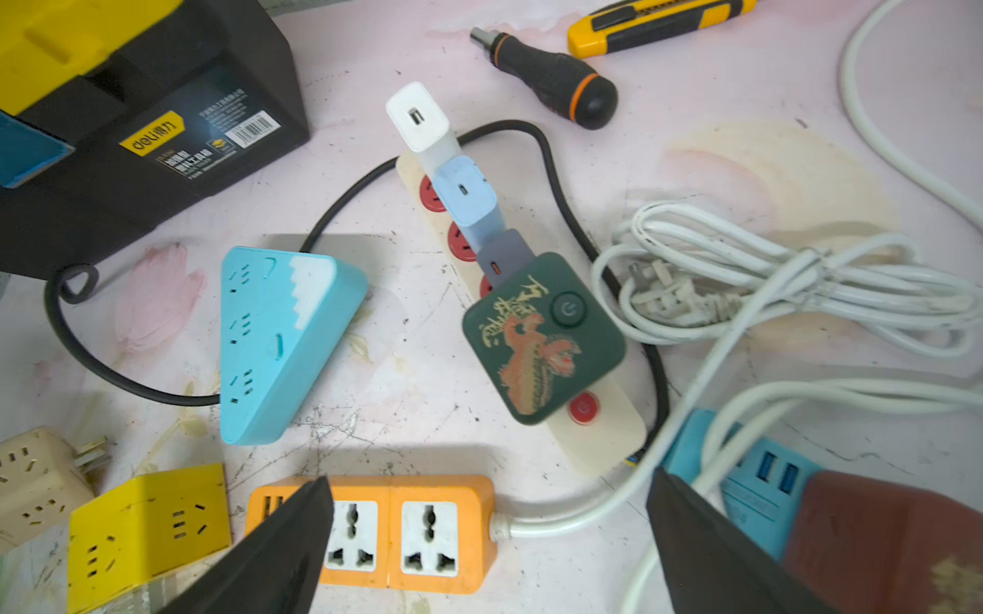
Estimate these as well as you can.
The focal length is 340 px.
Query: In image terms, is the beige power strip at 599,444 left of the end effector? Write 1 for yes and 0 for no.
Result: 0
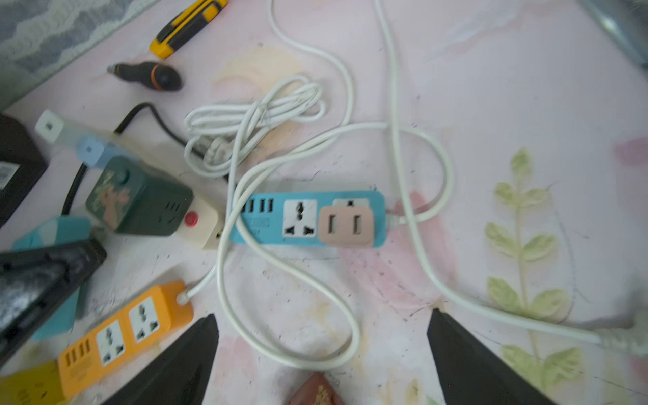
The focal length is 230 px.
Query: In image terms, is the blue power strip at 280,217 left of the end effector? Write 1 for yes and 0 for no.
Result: 1
